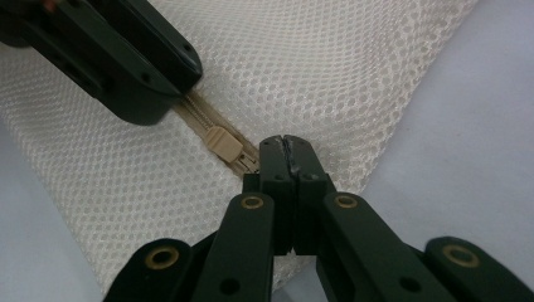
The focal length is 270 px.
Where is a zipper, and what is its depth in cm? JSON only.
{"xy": [227, 142], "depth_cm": 11.2}
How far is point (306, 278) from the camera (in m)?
0.090
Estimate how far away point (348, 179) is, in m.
0.094
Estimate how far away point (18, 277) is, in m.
0.120
